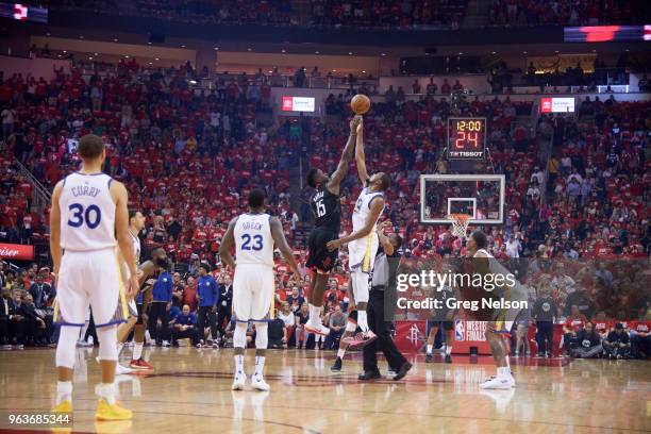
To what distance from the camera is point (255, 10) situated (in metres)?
38.4

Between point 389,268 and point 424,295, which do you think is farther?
point 424,295

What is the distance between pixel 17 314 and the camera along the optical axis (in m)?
18.1

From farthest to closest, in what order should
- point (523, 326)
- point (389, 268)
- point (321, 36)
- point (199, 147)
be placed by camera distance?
point (321, 36), point (199, 147), point (523, 326), point (389, 268)

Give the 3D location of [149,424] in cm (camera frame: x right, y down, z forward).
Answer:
(-148, 175, 731)

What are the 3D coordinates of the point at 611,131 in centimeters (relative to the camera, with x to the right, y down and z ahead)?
(1085, -325, 3297)

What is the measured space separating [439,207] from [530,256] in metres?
4.19

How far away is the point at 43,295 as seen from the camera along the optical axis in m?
19.3

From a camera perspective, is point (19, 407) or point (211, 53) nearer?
point (19, 407)

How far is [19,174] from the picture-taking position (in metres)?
25.8

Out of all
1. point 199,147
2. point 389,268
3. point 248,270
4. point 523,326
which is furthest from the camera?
point 199,147

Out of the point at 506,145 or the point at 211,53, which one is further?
the point at 211,53

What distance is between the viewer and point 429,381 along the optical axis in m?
12.1

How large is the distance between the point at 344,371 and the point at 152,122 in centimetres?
2203

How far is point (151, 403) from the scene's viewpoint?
28.8 ft

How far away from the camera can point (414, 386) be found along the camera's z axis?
1121cm

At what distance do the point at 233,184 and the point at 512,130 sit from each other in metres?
11.6

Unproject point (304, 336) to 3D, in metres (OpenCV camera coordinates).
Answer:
(-0.48, 2.75, 19.95)

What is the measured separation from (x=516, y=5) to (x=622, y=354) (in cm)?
2256

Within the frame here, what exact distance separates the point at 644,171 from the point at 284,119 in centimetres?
1433

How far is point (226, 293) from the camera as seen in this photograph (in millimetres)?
20172

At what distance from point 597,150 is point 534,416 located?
25.3 meters

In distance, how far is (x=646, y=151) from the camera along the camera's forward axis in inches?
1230
